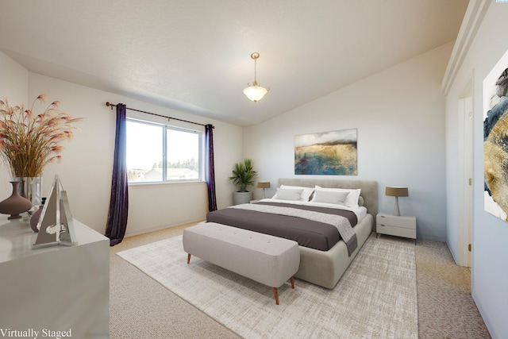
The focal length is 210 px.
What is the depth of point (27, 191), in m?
1.44
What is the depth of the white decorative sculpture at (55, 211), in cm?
95.4
